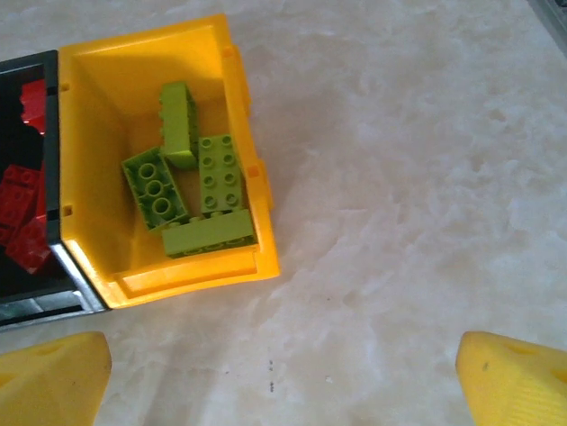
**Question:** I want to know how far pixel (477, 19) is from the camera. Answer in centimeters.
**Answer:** 32

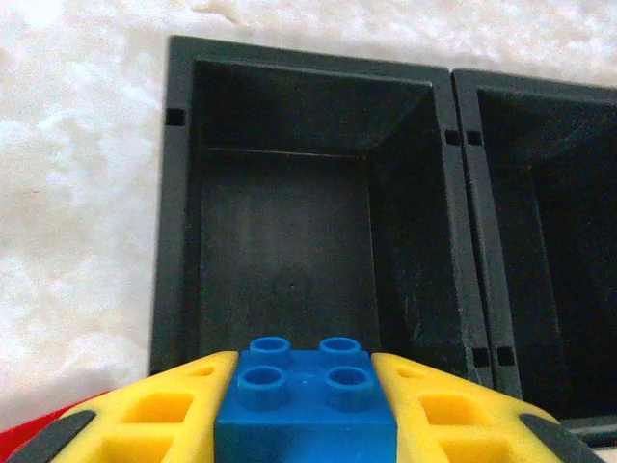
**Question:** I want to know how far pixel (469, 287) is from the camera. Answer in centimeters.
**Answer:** 15

